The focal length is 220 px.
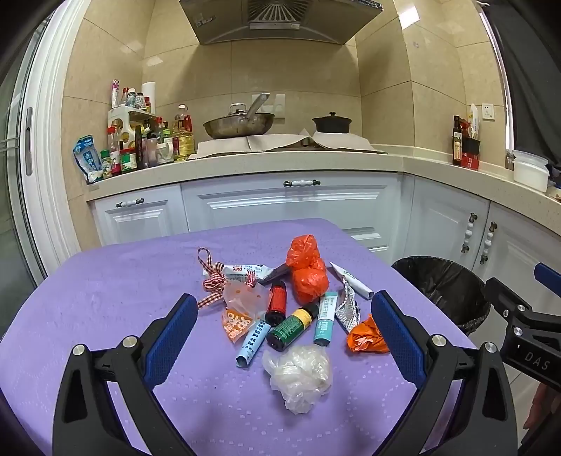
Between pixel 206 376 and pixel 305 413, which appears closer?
pixel 305 413

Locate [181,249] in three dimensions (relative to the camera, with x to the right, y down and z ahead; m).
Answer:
(-0.219, 0.029, 0.423)

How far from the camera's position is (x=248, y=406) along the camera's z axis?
0.141 metres

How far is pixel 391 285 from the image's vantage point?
0.942 ft

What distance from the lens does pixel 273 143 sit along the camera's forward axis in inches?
27.06

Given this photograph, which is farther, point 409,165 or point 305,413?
point 409,165

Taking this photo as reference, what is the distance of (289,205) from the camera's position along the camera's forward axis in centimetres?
70.8

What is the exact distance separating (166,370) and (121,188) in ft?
2.454

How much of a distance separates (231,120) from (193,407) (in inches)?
33.66

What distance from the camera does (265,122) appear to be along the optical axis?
797 mm

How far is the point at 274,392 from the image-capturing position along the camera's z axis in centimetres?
15.5

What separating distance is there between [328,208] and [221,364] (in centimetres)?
63.4

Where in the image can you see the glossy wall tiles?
(408, 15)

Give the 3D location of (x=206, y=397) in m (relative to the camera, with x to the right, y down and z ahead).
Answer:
(-0.070, 0.146, 0.145)

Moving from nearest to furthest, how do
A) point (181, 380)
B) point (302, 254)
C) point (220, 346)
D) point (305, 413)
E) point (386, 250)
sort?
point (305, 413) → point (181, 380) → point (220, 346) → point (302, 254) → point (386, 250)

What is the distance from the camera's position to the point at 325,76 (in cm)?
101.3

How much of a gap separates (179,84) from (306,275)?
129.0cm

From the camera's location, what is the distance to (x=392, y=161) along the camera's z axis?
678 mm
